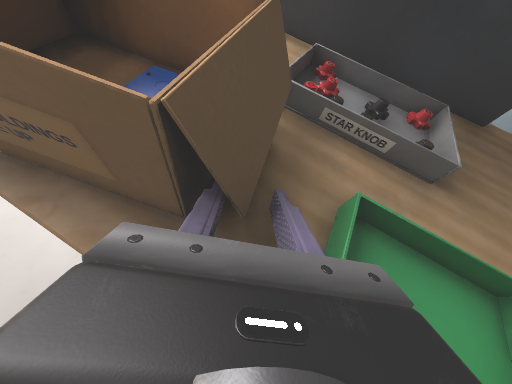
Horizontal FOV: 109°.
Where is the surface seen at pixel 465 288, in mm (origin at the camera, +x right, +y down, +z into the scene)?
(235, 108, 205)

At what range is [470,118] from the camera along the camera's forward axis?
45.4cm

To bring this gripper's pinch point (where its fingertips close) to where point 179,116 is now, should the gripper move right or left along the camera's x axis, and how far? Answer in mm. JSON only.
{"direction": "left", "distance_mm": 29}

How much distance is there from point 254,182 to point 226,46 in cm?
9.9

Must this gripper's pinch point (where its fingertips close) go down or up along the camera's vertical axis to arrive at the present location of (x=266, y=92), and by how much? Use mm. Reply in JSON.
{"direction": "up", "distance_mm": 103}

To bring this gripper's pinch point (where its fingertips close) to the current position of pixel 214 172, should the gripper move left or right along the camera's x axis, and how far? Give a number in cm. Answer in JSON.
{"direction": "left", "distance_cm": 1.9}

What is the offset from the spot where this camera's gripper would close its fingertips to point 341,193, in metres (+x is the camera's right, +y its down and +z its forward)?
(0.122, 0.000, 0.062)

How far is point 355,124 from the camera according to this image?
28.7 centimetres

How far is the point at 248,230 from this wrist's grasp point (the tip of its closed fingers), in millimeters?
39

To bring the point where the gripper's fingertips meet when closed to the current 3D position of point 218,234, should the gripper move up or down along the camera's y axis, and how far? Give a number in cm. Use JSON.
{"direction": "down", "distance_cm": 4.1}

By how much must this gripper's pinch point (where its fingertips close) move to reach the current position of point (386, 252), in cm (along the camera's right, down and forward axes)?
(15.5, 6.7, 2.3)

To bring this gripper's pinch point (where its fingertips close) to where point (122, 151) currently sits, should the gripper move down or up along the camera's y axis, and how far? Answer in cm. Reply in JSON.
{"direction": "up", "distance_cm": 2.8}

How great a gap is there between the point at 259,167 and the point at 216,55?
0.092m

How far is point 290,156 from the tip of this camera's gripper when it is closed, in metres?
0.111

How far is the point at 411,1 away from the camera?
0.375 m

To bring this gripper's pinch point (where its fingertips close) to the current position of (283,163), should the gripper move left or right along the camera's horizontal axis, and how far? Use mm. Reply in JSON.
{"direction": "right", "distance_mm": 45}

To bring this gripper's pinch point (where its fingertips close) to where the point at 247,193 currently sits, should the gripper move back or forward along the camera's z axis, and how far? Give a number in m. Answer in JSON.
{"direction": "back", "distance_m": 0.032}

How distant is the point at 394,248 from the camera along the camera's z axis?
8.40 inches

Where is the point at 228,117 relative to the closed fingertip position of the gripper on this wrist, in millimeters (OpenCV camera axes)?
(-12, -52, -63)

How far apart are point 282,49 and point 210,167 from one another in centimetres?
21.1
